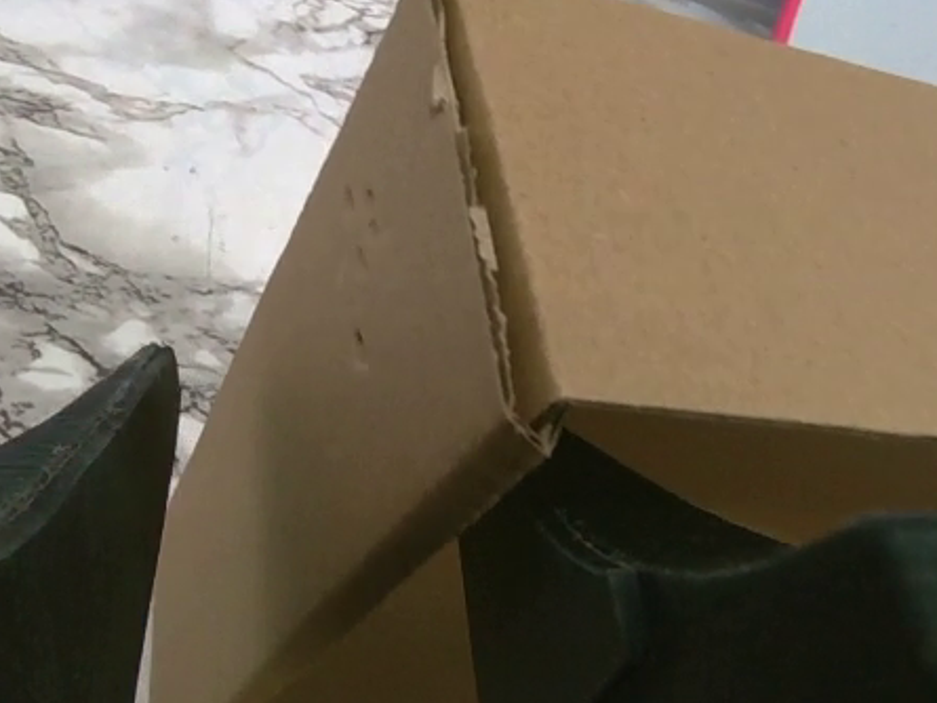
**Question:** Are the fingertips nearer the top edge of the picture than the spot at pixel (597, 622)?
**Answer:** yes

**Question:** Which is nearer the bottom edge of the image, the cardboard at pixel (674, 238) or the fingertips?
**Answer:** the fingertips

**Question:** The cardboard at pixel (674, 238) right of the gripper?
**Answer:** yes

